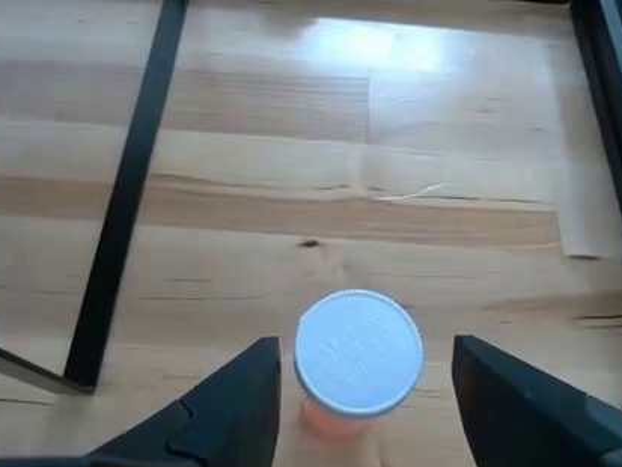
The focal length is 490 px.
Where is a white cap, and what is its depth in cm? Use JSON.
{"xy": [357, 336], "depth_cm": 10.0}
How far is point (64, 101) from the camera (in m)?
0.20
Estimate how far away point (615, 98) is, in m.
0.20
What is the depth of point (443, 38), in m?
0.23
